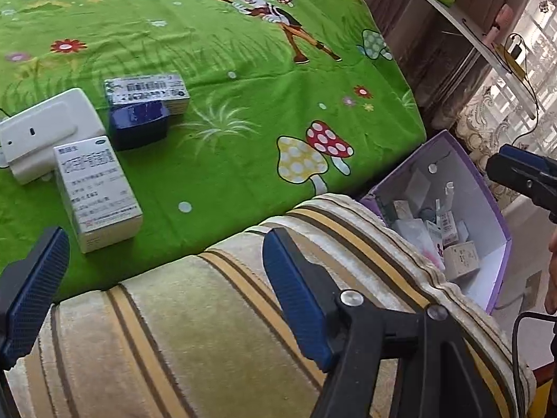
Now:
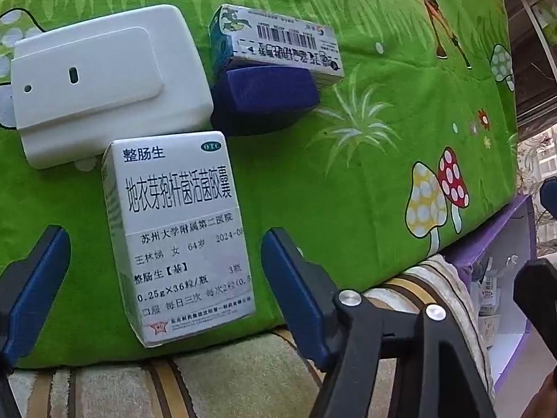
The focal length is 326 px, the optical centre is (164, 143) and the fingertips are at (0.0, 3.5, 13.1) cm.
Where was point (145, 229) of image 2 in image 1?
[73, 179]
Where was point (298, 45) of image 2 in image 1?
[153, 89]
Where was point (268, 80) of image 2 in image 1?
[135, 111]
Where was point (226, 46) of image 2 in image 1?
[109, 101]
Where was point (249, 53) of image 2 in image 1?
[122, 101]
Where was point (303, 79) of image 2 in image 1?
[157, 106]
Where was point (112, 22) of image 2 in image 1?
[47, 103]
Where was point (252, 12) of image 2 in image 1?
[123, 79]
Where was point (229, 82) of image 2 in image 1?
[111, 117]
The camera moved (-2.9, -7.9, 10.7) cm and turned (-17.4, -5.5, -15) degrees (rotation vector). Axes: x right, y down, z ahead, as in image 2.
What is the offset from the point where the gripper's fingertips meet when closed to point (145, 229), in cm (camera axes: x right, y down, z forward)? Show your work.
Match in image 1: (73, 179)
Lens distortion: small
Corrected for the turn = (73, 179) rotated by (17.4, 5.5, 15) degrees = (111, 59)
Parallax in y = 59 - 229 = -170 px
Pixels from centre = 59 - 143 = -84 px
Depth = (focal length × move down - pixels from centre × move ahead) / parallax = (326 × (-7.9) - (-84) × 10.7) / (-170) = (-2575.4 - (-898.8)) / (-170) = -1676.6 / (-170) = 9.9 cm
Right of the camera = (x - centre x) × depth / focal length = (145 - 164) × 9.9 / 326 = -0.6 cm
Down from the camera = (y - centre y) × depth / focal length = (229 - 143) × 9.9 / 326 = 2.6 cm
From the fingertips = (right, down, depth) - fingertips = (-0.6, 2.6, 9.9) - (0.0, 3.5, 13.1) = (-0.6, -0.9, -3.2) cm
Between the fingers? maybe
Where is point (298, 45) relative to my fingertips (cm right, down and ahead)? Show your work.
Match in image 1: (153, 89)
Lens distortion: too large to triangulate
Depth ≈ 15.6 cm
Right of the camera ≈ 7.0 cm
Down from the camera ≈ -5.2 cm
From the fingertips = (right, down, depth) - fingertips = (7.0, -5.2, 15.6) - (0.0, 3.5, 13.1) = (7.0, -8.7, 2.5) cm
Between the fingers? no
